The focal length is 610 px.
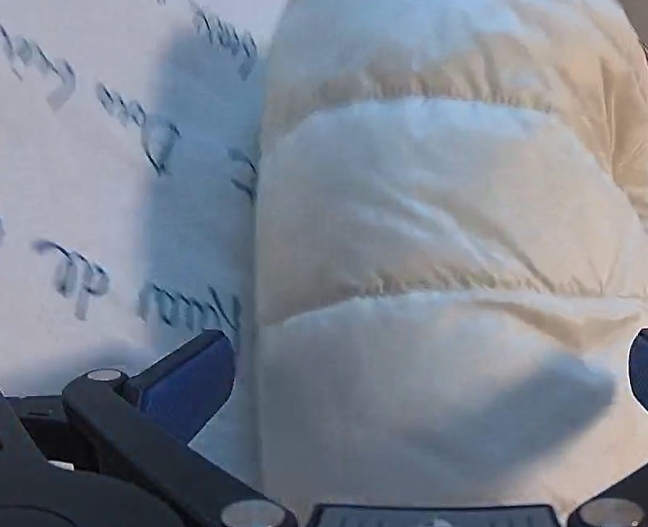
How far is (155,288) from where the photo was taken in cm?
18.2

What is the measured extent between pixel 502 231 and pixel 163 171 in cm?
11.6

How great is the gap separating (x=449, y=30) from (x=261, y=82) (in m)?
0.103

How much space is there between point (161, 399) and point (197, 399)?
15mm

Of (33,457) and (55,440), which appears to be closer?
(33,457)

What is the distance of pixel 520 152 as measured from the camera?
0.504 ft

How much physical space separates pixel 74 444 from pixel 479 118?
12.8 cm

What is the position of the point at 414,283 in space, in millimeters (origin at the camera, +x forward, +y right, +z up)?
(140, 21, -5)

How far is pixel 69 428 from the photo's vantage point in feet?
0.307

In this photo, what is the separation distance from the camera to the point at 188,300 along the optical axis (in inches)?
7.41

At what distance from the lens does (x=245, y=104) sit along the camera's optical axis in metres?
0.242

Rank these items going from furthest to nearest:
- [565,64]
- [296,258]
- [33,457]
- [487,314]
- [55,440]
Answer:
[565,64], [296,258], [487,314], [55,440], [33,457]

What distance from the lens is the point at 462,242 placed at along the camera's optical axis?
14.3 centimetres

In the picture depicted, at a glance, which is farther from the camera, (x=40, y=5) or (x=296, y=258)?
(x=40, y=5)

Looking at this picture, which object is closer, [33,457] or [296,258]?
[33,457]

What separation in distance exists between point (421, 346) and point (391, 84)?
3.11 inches

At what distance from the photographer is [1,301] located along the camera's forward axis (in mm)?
148

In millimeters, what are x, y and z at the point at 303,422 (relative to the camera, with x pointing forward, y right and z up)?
(142, -6, -37)

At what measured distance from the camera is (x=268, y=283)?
0.530ft

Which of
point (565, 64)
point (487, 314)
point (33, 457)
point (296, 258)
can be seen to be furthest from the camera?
point (565, 64)

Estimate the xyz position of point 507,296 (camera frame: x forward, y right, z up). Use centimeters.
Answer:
(13.6, 4.1, -0.8)

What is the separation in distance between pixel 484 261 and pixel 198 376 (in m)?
0.070

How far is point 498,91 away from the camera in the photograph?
0.167m
